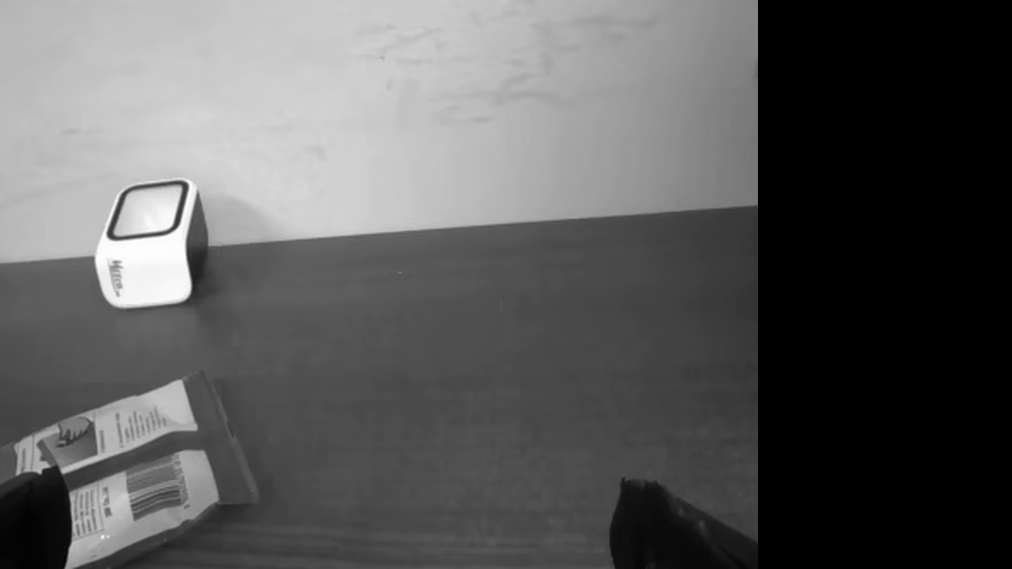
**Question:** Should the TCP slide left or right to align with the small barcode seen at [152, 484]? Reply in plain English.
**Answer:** Left, I think.

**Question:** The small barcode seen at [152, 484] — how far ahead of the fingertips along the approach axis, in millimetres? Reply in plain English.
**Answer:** 170 mm.

